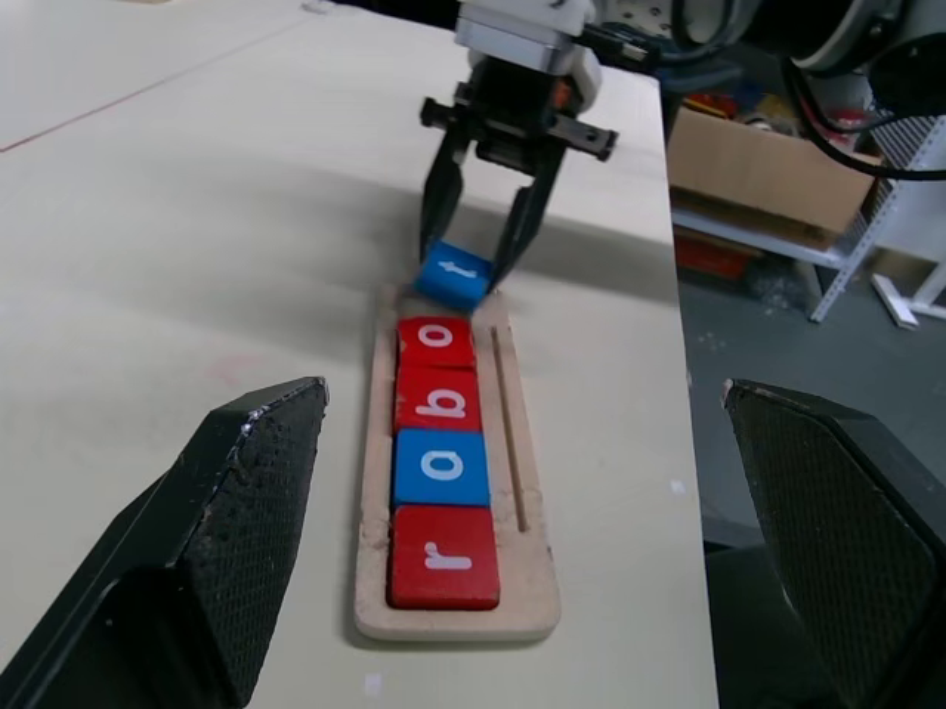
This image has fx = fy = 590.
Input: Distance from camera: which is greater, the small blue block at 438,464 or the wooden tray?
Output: The small blue block.
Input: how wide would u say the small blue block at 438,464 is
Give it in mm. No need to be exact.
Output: ~32 mm.
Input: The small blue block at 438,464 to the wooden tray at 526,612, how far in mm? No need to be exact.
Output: ~57 mm.
